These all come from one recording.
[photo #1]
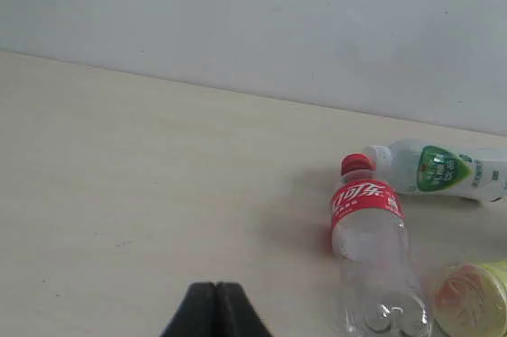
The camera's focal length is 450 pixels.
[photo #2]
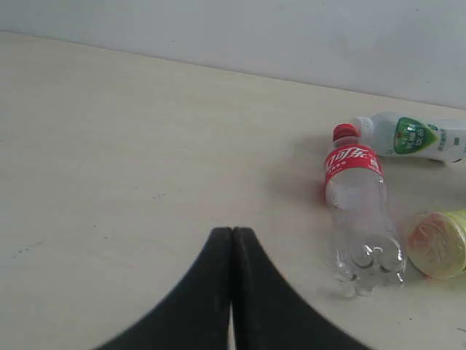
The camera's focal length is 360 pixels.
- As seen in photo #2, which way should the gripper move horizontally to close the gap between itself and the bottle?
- Right.
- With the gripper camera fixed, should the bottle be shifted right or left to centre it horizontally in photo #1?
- Left.
